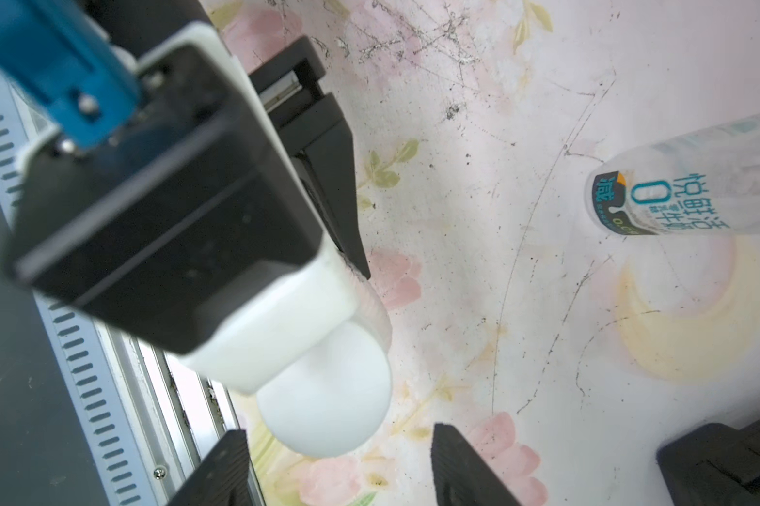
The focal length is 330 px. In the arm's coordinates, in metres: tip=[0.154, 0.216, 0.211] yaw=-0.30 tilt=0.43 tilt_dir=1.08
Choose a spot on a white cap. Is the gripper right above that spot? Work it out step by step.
White cap: at (329, 393)
Going straight down, the gripper lands at: (338, 444)
Offset right in the picture ≈ -0.003 m
Offset up in the picture ≈ 0.018 m
Picture right, in the arm's axes = (cos(yaw), sin(yaw)) = (cos(-0.30), sin(-0.30)) = (0.955, -0.296)
Picture up, in the arm's axes = (-sin(yaw), cos(yaw)) = (0.296, 0.955)
Move = offset right · picture right + offset up · picture up = -0.003 · (0.955, -0.296) + 0.018 · (0.296, 0.955) = (0.002, 0.018) m
Goal = tip + move = (0.154, 0.216) + (0.002, 0.018) = (0.156, 0.234) m
Distance to move = √(0.002² + 0.018²) = 0.018 m
Lined up (within 0.02 m)? 0.018 < 0.02, so yes
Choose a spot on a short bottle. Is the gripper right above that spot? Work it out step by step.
Short bottle: at (691, 187)
Going straight down, the gripper lands at: (338, 444)
Offset right in the picture ≈ 0.240 m
Offset up in the picture ≈ 0.091 m
Picture right, in the arm's axes = (cos(yaw), sin(yaw)) = (cos(-0.30), sin(-0.30)) = (0.955, -0.296)
Picture up, in the arm's axes = (-sin(yaw), cos(yaw)) = (0.296, 0.955)
Move = offset right · picture right + offset up · picture up = 0.240 · (0.955, -0.296) + 0.091 · (0.296, 0.955) = (0.256, 0.016) m
Goal = tip + move = (0.154, 0.216) + (0.256, 0.016) = (0.410, 0.232) m
Distance to move = √(0.256² + 0.016²) = 0.256 m
Lined up (within 0.02 m)? 0.256 ≥ 0.02, so no
